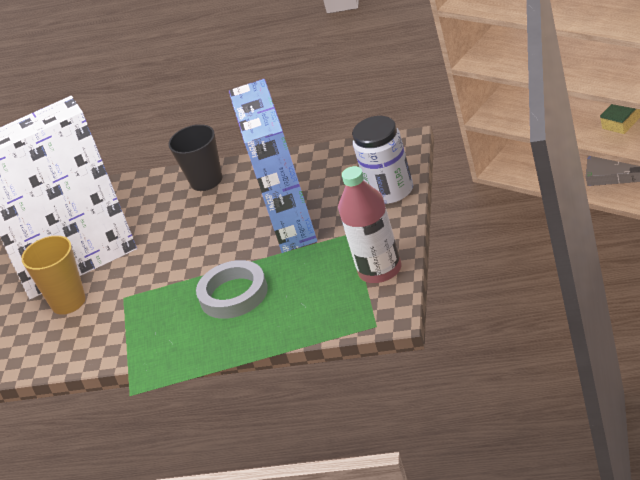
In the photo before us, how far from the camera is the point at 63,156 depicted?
2.655 meters

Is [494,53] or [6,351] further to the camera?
[494,53]

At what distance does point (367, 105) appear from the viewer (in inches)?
165.23

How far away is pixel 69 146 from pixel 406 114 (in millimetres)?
1599

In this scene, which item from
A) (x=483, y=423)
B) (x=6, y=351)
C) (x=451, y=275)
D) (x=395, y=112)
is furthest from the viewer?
(x=395, y=112)

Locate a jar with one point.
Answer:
(382, 157)

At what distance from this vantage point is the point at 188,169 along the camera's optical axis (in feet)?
9.338

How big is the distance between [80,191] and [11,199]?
4.36 inches

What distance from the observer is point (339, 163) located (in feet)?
9.334

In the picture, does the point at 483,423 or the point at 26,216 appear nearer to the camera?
the point at 26,216

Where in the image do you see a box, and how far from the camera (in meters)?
(58,191), 2.683 meters

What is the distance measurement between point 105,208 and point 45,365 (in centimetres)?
27.8

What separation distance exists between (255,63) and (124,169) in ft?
1.600

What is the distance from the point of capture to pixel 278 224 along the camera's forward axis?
2660mm

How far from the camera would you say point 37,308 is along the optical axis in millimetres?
2740

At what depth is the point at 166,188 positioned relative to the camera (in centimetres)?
291.2

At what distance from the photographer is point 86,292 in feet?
8.992

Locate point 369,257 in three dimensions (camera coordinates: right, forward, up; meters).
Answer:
(0.074, 2.549, -0.026)

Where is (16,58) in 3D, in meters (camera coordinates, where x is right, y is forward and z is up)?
(-0.854, 4.811, 0.511)
